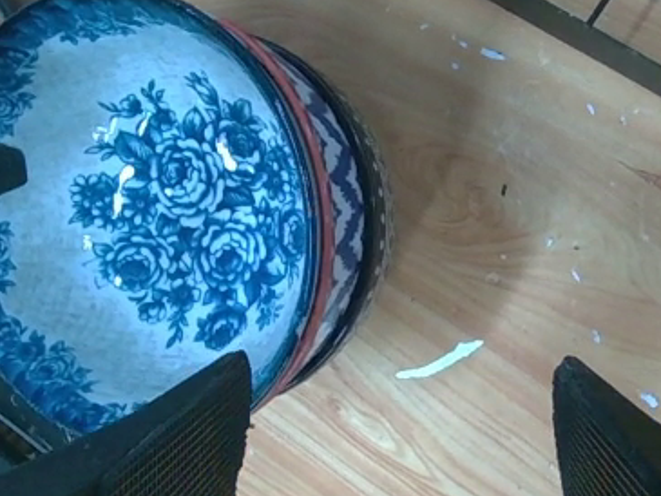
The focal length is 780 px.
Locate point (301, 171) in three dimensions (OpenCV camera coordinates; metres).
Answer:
(-0.006, -0.017, 0.181)

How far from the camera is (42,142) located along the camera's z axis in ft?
0.799

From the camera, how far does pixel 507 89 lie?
0.843 feet

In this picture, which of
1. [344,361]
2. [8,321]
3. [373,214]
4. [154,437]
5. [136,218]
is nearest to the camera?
[154,437]

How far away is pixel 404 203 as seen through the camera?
274 millimetres

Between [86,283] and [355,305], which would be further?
[86,283]

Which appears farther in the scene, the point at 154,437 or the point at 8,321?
the point at 8,321

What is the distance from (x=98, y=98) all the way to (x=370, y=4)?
0.324 feet

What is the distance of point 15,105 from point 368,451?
6.37 inches

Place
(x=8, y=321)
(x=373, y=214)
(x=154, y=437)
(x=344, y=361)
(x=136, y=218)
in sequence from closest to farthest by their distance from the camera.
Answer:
(x=154, y=437)
(x=373, y=214)
(x=8, y=321)
(x=136, y=218)
(x=344, y=361)

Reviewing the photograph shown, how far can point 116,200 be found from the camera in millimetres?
257

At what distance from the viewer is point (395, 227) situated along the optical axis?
0.276 metres

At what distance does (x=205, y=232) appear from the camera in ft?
0.823

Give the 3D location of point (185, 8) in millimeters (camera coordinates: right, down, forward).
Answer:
(-33, -55, 187)

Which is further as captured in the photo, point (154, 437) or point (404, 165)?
point (404, 165)

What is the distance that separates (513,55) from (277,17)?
9.0cm

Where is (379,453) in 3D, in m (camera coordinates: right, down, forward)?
(0.019, 0.075, 0.282)

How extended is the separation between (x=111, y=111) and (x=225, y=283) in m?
0.062

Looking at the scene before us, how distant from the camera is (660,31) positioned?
0.235 meters

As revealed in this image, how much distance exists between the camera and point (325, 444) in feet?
0.957

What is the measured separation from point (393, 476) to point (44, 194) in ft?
0.494

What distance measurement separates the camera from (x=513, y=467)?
0.856 feet

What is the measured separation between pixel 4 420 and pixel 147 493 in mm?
300
